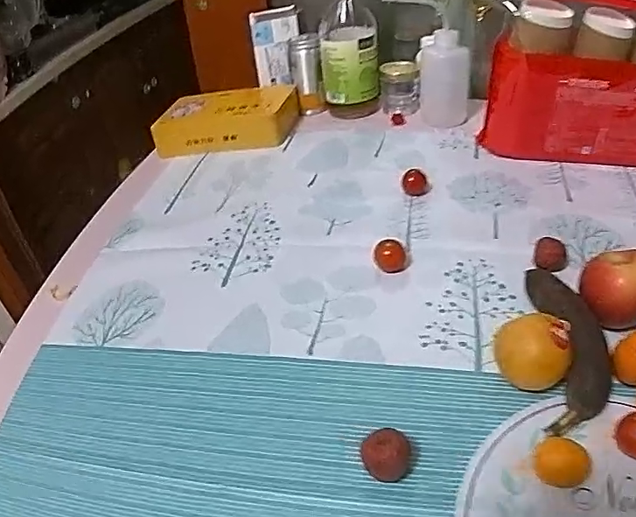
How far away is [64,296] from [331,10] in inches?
18.13

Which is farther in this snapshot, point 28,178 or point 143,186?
point 28,178

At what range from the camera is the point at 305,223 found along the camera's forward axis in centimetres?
54.6

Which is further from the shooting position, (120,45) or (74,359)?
(120,45)

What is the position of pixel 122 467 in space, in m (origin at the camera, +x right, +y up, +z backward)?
(-0.150, -0.140, -0.358)

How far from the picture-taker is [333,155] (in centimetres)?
65.2

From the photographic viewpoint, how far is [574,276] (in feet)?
1.438

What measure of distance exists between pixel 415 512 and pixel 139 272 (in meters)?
0.367

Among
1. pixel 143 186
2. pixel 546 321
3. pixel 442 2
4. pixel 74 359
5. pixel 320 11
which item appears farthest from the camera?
pixel 320 11

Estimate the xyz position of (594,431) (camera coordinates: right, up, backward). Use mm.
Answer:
(187, -114, -318)

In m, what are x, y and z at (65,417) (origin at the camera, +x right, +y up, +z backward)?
(-0.219, -0.115, -0.406)

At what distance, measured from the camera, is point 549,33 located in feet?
1.596

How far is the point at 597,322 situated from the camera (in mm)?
361

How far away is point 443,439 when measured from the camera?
1.095 feet

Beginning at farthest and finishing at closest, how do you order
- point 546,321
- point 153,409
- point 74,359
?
point 74,359 > point 153,409 > point 546,321

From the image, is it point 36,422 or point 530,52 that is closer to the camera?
point 36,422

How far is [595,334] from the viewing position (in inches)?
13.70

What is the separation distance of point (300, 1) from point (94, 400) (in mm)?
616

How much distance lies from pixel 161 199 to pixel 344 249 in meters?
0.265

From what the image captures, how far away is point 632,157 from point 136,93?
1.746 meters

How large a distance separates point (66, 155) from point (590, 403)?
63.41 inches

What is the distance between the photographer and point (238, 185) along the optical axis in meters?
0.628

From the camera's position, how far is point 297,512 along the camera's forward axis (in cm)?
31.1
